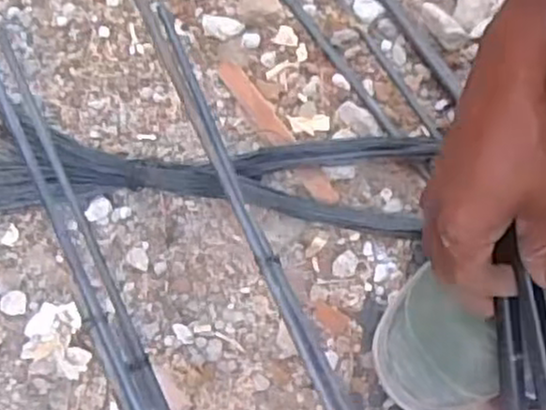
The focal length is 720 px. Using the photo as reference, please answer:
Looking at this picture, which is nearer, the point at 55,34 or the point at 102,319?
the point at 102,319

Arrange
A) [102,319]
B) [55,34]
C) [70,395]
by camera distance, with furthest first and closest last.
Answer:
[55,34]
[70,395]
[102,319]

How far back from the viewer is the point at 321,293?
541 millimetres

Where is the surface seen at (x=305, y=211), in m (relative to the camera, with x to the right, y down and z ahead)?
(0.025, 0.005, 0.540)

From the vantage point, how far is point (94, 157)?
1.815ft

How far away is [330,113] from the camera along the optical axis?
577 millimetres

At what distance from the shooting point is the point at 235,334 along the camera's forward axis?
0.534 m

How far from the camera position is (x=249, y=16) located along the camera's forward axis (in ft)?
1.959

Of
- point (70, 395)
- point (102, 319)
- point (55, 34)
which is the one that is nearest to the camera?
point (102, 319)

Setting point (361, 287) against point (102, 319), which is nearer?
point (102, 319)

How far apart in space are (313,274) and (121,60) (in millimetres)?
235

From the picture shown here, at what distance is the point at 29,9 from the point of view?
612 millimetres

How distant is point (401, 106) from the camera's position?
578 millimetres

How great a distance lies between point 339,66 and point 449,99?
9.3cm

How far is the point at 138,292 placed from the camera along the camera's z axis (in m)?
0.548

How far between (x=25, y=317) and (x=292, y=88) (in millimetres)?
269

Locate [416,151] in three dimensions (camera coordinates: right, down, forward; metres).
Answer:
(0.107, -0.040, 0.539)

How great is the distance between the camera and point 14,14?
0.609 metres

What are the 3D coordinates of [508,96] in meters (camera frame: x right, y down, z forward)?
(0.119, -0.055, 0.363)

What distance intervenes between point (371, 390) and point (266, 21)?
0.303 metres

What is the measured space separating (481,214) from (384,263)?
0.176 m

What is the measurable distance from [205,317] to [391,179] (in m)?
0.178
